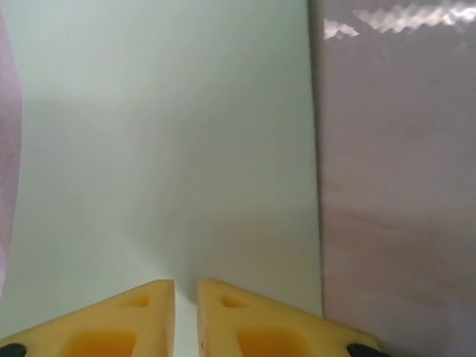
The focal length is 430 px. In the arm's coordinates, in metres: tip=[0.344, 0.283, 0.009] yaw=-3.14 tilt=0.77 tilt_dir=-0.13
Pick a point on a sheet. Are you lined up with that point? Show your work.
Sheet: pixel (164, 94)
Going straight down, the gripper lands at: (190, 298)
Offset right in the picture ≈ -0.006 m
Offset up in the picture ≈ 0.045 m
Picture right, in the arm's axes = (cos(yaw), sin(yaw)) = (cos(-3.14), sin(-3.14)) = (-1.000, -0.002)
Picture up, in the arm's axes = (-sin(yaw), cos(yaw)) = (0.002, -1.000)
Move = offset right · picture right + offset up · picture up = -0.006 · (-1.000, -0.002) + 0.045 · (0.002, -1.000) = (0.006, -0.045) m
Target = tip + move = (0.344, 0.283) + (0.006, -0.045) = (0.350, 0.238) m
Distance to move = √(0.006² + (-0.045)²) = 0.045 m
Lined up (within 0.02 m)? 0.045 ≥ 0.02, so no
